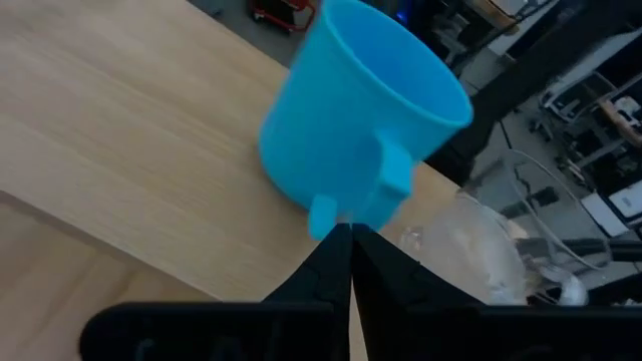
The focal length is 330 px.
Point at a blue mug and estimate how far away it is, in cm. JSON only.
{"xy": [371, 106], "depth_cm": 12.6}
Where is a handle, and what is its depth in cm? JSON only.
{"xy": [393, 189], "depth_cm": 11.4}
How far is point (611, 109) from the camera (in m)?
4.203
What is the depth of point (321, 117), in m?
0.138
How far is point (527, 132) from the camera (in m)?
4.235
